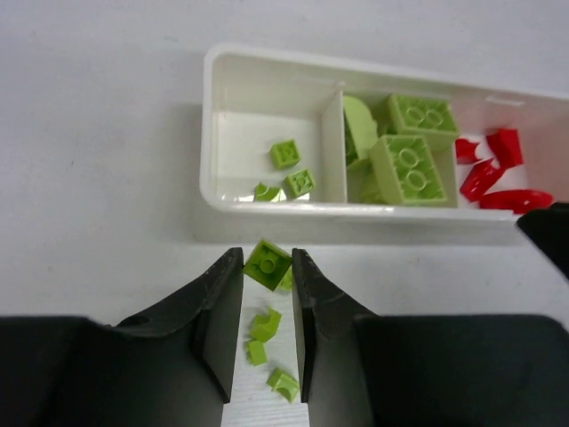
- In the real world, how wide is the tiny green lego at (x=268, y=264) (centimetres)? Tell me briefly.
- Probably around 1.7cm.
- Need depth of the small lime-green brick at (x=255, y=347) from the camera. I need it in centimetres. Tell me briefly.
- Around 22.9cm.
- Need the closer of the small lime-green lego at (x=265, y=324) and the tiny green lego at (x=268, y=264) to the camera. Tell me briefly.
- That would be the tiny green lego.
